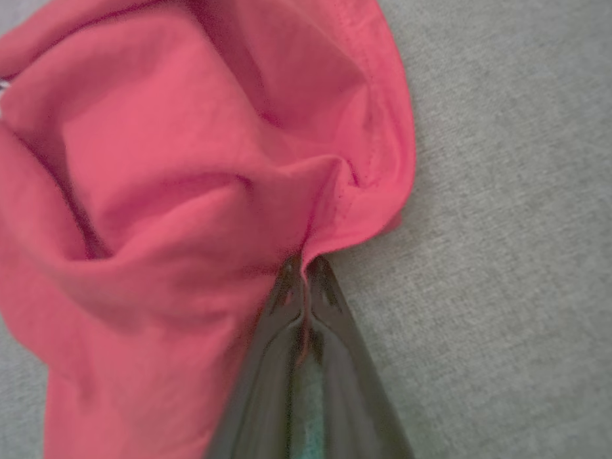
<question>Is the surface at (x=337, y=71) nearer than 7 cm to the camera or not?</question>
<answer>no</answer>
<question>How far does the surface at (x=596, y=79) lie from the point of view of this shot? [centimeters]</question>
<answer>10.6 cm</answer>
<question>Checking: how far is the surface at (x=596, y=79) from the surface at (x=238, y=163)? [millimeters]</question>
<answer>123 mm</answer>
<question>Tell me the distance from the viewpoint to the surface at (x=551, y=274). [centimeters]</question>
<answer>8.8 cm</answer>
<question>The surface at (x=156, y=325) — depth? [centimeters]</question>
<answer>8.2 cm</answer>
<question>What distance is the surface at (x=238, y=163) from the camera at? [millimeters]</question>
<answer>80 mm</answer>
